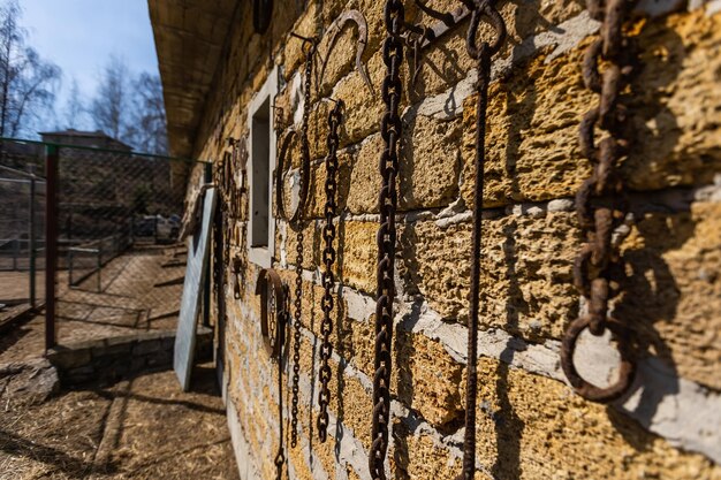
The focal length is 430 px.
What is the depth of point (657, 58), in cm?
66.0
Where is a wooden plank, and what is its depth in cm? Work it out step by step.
Position in the image: (194, 294)
Opposite edges: (184, 390), (212, 188)
Size in pixels = √((212 - 184)² + (390 - 188)²) = 204 px
Real size ≈ 172.0 cm
Depth = focal length · real size / size in pixels = 430 · 172.0 / 204 = 362.5 cm
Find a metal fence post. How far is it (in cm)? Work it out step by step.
Position in the image: (50, 244)
Opposite edges: (50, 348), (52, 145)
Size in pixels = √((52 - 50)² + (348 - 145)²) = 203 px
Real size ≈ 158.6 cm
Depth = focal length · real size / size in pixels = 430 · 158.6 / 203 = 336.0 cm
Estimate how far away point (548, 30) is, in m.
0.767
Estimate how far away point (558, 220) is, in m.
0.750
